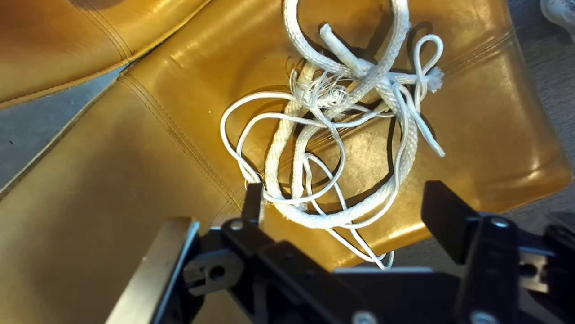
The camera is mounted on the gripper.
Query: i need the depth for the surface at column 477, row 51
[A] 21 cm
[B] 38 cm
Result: [B] 38 cm
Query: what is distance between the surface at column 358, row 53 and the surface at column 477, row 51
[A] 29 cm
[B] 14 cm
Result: [B] 14 cm
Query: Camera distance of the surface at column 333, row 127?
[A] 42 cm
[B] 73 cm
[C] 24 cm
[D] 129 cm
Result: [A] 42 cm
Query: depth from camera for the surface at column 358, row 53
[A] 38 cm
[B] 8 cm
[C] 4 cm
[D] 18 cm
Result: [A] 38 cm
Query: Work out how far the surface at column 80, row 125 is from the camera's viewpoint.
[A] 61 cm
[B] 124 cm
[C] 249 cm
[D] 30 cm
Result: [D] 30 cm
